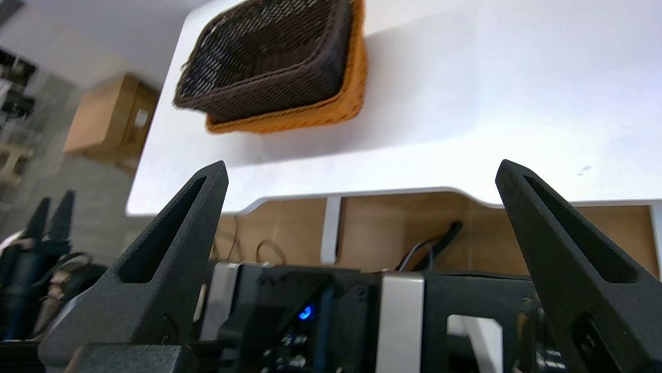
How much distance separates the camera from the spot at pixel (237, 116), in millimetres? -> Close to 639 mm.
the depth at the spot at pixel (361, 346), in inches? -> I'd say 16.1 in.
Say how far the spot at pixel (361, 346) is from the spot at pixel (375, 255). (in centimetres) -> It comes to 94.6 cm.
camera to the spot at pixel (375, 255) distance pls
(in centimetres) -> About 134.2 cm.
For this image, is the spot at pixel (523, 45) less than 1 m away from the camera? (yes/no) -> yes
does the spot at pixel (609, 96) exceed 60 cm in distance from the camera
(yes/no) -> no
